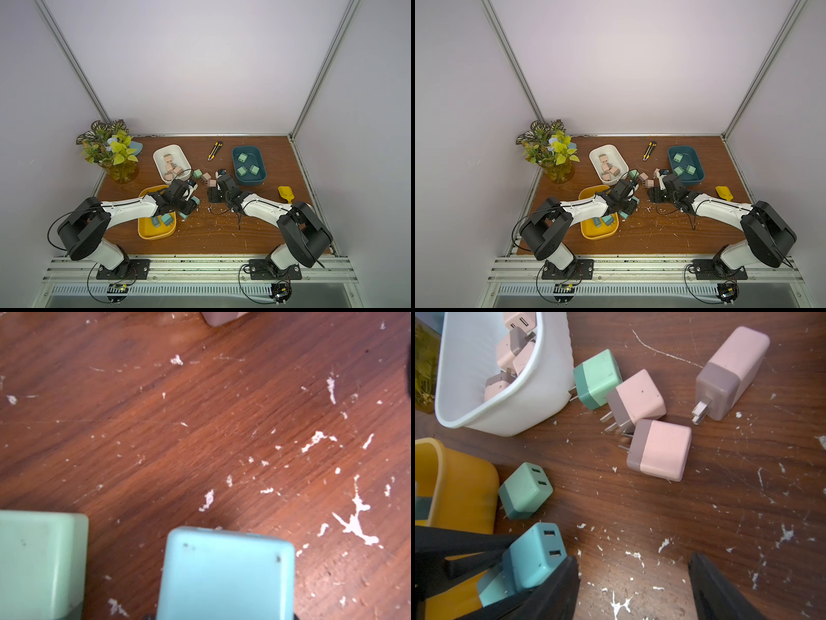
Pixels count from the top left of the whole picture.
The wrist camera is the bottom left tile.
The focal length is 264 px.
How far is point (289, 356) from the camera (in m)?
0.14
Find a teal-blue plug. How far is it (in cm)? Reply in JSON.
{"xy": [223, 579], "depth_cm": 7.6}
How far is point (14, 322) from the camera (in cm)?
11.5
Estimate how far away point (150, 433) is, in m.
0.12
